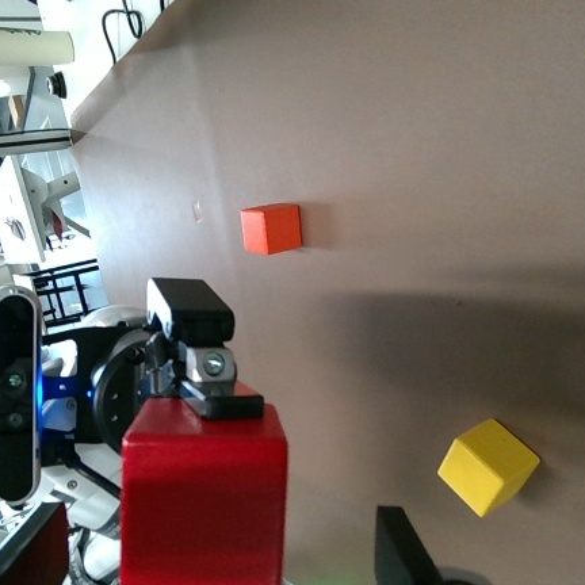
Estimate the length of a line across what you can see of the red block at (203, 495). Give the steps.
Real size ≈ 5.5 cm
Edges: (122, 494), (284, 496)
Size in pixels = √((284 - 122)² + (496 - 494)²) = 162 px
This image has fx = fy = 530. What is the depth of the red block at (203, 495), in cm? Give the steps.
Depth = focal length · real size / size in pixels = 530 · 5.5 / 162 = 18.0 cm
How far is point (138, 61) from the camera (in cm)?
85.5
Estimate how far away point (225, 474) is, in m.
0.176
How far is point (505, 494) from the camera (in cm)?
40.9
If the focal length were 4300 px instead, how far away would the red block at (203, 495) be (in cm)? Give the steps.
Depth = focal length · real size / size in pixels = 4300 · 5.5 / 162 = 146.0 cm
